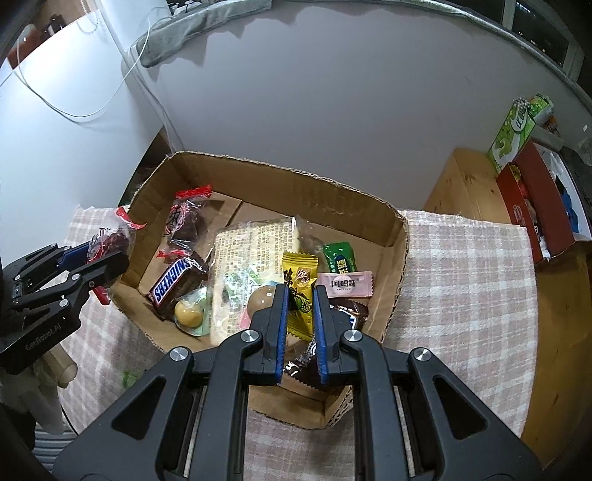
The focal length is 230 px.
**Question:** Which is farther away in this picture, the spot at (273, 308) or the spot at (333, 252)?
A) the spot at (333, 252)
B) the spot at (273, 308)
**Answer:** A) the spot at (333, 252)

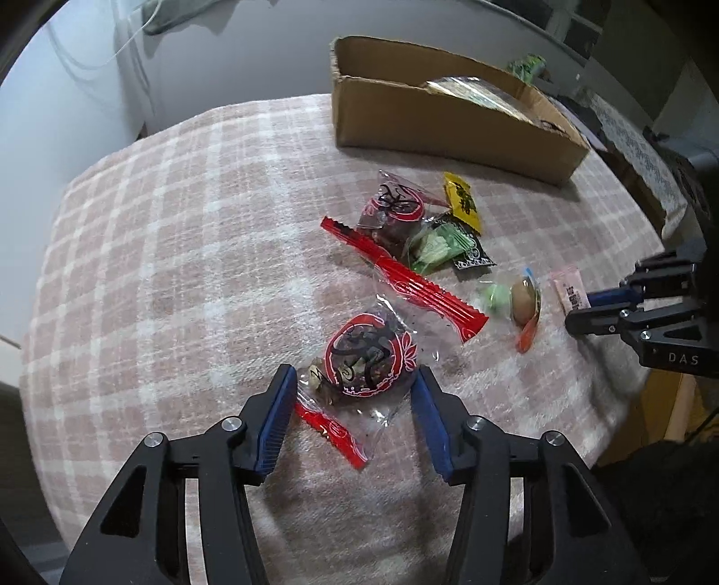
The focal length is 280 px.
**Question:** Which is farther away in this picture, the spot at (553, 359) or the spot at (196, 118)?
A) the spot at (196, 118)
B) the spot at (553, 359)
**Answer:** A) the spot at (196, 118)

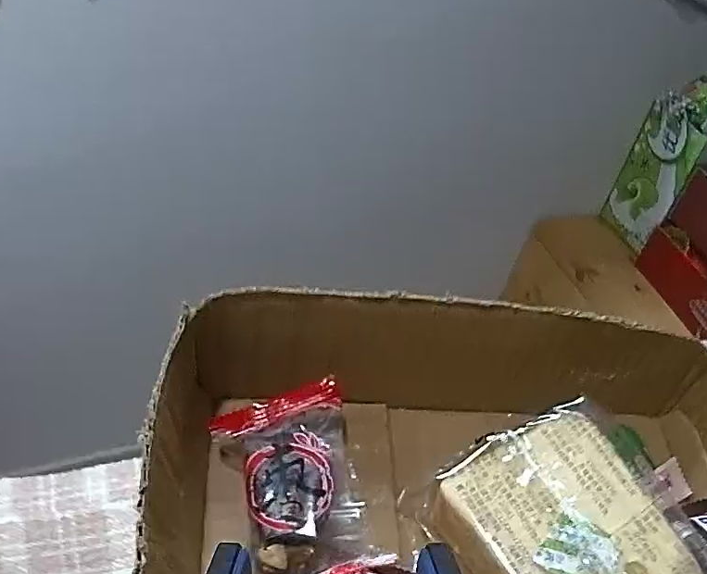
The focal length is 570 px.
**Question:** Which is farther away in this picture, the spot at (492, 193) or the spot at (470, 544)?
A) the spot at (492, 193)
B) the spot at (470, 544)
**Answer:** A) the spot at (492, 193)

